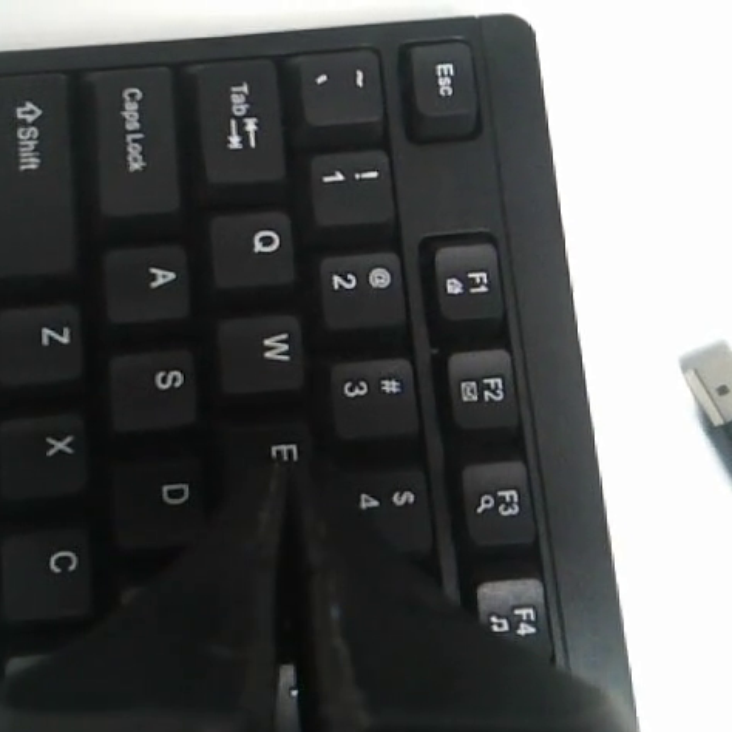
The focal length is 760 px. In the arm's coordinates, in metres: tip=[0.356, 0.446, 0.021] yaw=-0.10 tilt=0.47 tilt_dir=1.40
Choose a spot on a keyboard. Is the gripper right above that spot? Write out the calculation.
Keyboard: at (107, 278)
Spot straight below the gripper: (286, 545)
Gap right in the image ≈ -0.033 m
Gap up in the image ≈ 0.045 m
Image right, in the arm's axes = (cos(yaw), sin(yaw)) = (cos(-0.10), sin(-0.10)) = (0.995, -0.100)
Image up, in the arm's axes = (-sin(yaw), cos(yaw)) = (0.100, 0.995)
Move = gap right × image right + gap up × image up = -0.033 × (0.995, -0.100) + 0.045 × (0.100, 0.995) = (-0.028, 0.048) m
Target = tip + move = (0.356, 0.446) + (-0.028, 0.048) = (0.328, 0.494) m
Distance to move = √((-0.028)² + 0.048²) = 0.056 m
Lined up (within 0.02 m)? 0.056 ≥ 0.02, so no
